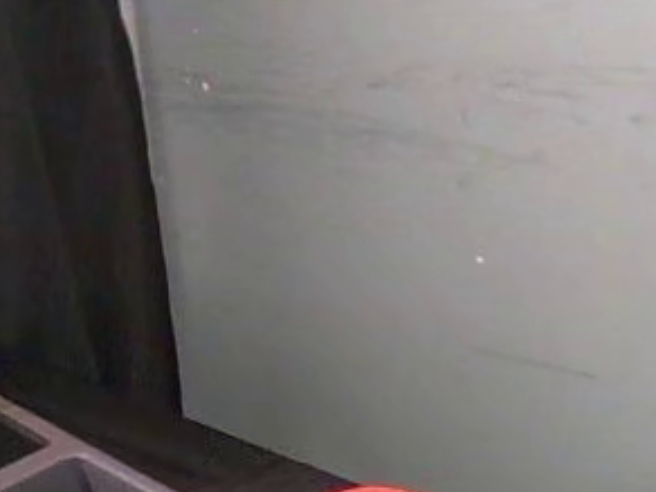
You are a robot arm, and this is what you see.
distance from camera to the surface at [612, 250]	0.730m
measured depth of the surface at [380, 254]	0.873m
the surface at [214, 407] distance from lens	1.095m
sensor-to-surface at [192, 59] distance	0.944m
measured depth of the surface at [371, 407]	0.941m
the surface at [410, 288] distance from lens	0.864m
